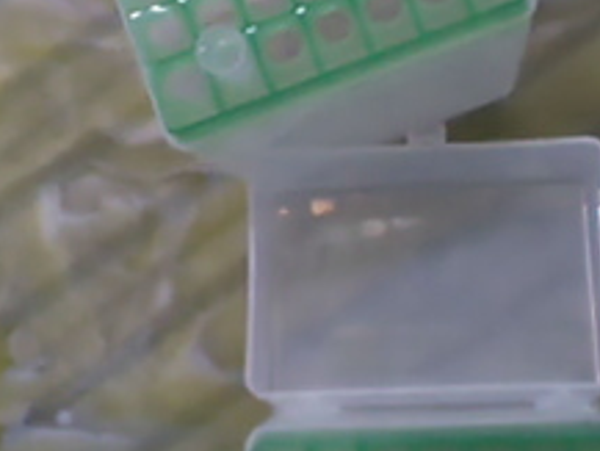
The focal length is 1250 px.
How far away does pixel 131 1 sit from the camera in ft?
1.32

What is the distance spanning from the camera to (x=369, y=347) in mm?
529

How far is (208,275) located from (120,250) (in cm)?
3.9

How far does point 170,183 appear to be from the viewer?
53.9 cm

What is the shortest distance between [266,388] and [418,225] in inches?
3.67

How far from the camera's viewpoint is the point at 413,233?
525mm

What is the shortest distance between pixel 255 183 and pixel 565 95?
14.1 cm

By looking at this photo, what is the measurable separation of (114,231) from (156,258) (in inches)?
0.84

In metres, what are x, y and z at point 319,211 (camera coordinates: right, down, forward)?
(0.008, -0.006, 0.525)

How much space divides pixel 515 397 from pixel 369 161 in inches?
4.73

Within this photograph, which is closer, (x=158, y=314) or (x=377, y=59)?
(x=377, y=59)

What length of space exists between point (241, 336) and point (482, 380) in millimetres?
105

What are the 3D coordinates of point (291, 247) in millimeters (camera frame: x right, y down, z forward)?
(-3, 9, 527)

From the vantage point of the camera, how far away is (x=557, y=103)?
0.52 metres

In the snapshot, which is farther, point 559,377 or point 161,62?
point 559,377

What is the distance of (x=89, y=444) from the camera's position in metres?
0.55

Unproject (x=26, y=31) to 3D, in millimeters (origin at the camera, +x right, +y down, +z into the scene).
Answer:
(-116, -83, 543)

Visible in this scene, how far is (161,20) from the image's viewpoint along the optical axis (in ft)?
1.31

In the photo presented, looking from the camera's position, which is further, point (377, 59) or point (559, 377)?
point (559, 377)

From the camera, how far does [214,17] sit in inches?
15.64

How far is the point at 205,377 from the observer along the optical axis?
0.54 metres
